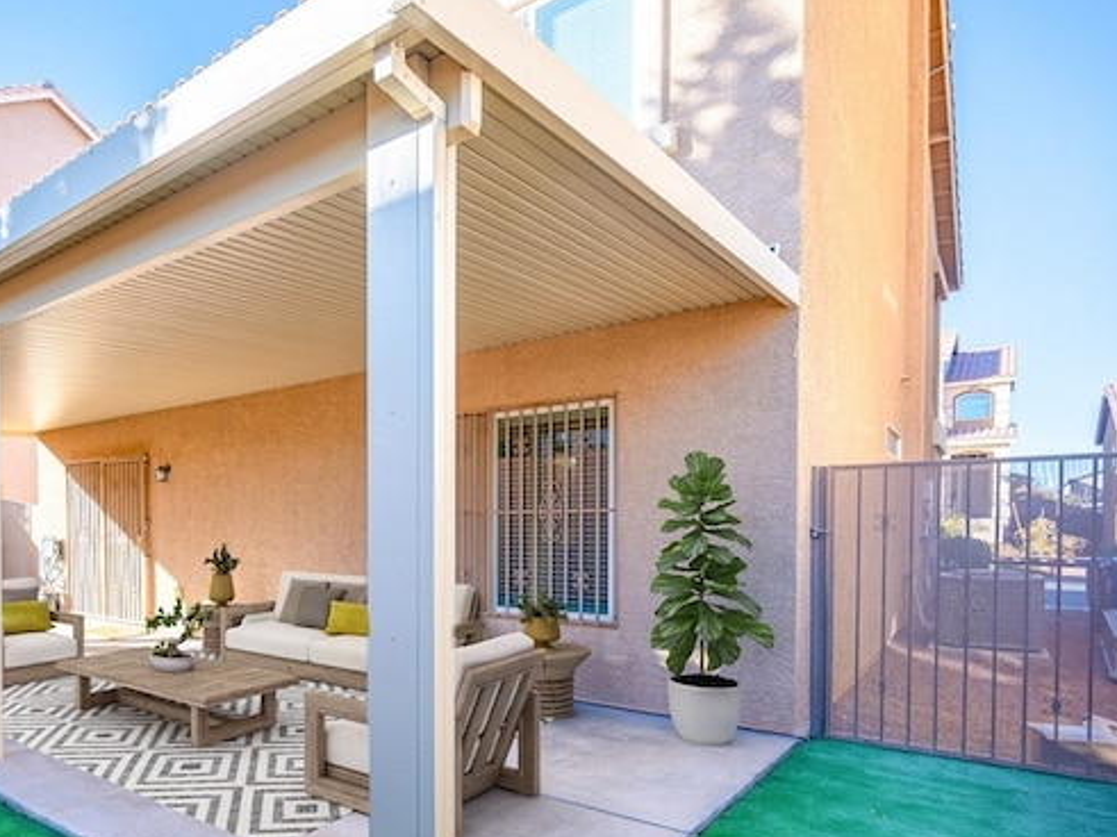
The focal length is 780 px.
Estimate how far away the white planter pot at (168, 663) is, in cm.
586.7
